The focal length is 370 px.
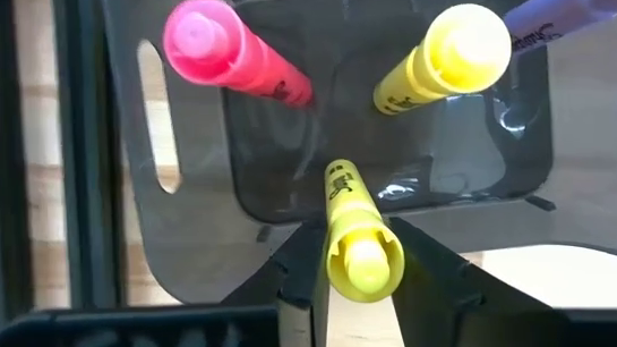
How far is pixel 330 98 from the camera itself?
19.7 centimetres

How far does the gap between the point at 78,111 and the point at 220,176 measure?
0.248ft

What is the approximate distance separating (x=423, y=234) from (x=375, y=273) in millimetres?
20

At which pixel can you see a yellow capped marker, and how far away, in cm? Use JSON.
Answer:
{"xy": [360, 236], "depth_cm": 8.7}

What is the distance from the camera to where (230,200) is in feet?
0.679

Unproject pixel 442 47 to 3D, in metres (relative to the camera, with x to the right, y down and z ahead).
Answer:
(0.028, -0.027, 0.075)

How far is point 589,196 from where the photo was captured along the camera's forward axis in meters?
0.186

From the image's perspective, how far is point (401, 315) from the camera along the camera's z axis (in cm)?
8.8

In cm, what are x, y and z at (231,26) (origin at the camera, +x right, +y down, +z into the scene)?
(-1.6, -3.1, 7.8)

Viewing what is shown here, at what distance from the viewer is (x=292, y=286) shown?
66 mm

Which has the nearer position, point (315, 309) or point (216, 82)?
point (315, 309)

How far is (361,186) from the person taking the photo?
0.131 metres

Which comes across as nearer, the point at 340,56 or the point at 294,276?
the point at 294,276

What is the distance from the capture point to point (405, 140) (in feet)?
0.645

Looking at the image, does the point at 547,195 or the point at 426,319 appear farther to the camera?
the point at 547,195

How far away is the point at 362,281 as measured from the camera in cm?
8.0

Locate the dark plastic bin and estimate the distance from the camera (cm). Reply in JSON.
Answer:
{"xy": [416, 176], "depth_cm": 19.9}

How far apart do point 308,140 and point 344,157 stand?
0.86 inches

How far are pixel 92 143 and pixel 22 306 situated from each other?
102 millimetres
